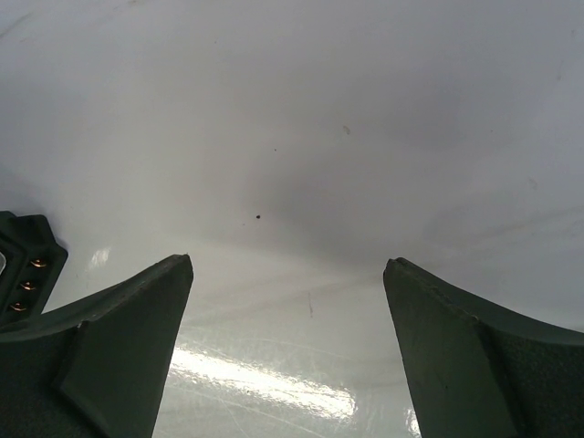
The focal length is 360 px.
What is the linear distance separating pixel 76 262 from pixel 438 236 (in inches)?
8.13

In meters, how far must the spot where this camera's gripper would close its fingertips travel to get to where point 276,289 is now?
0.05

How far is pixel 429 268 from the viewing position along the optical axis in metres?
0.17

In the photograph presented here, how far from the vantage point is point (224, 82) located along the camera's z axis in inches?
7.50

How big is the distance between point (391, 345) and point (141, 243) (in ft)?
0.48

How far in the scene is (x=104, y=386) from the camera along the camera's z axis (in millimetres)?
83

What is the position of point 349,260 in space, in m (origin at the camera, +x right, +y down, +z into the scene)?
(0.028, 0.020, 0.182)

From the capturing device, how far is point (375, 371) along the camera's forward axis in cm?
18.2

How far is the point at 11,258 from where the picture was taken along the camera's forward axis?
192mm

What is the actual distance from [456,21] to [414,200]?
0.283 feet

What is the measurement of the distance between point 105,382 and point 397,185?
0.14 meters

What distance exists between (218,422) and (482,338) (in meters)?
0.17

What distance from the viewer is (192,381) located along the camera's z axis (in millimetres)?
203

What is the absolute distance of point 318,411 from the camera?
0.19m

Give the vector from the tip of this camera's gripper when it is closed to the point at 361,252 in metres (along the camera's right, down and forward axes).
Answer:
(0.039, -0.002, 0.032)

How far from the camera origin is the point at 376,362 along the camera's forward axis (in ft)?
0.60

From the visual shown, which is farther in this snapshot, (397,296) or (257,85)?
(257,85)

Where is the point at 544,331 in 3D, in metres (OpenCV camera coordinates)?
(0.052, 0.023, 0.074)

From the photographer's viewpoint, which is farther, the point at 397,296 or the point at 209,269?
the point at 209,269

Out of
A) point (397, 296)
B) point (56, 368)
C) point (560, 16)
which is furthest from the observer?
point (560, 16)

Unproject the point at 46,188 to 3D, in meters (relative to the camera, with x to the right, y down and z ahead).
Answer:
(-0.151, -0.020, 0.216)

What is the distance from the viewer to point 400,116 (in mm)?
174

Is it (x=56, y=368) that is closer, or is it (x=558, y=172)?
(x=56, y=368)

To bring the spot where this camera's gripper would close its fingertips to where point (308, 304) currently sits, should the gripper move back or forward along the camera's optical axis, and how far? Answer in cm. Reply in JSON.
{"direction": "forward", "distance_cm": 3.8}

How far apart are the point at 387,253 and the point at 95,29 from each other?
20.6 centimetres

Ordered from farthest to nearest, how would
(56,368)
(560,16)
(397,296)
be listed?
(560,16) > (397,296) > (56,368)

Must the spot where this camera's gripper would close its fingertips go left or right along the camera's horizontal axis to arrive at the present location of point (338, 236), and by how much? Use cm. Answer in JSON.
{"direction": "right", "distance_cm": 2.8}
